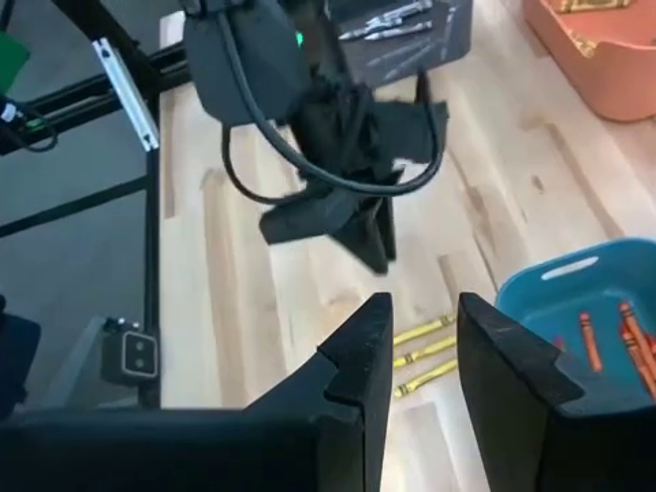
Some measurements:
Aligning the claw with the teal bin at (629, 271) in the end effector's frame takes 19.0 cm to the right and 9.7 cm down.
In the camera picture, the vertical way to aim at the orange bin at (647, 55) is up.
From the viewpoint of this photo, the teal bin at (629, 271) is 37.1 cm away.
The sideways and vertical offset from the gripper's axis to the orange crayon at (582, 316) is 16.2 cm to the right and 14.5 cm down.
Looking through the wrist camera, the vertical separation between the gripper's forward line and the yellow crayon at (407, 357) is 19.3 cm down.
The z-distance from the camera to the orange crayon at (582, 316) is 39.6 cm.
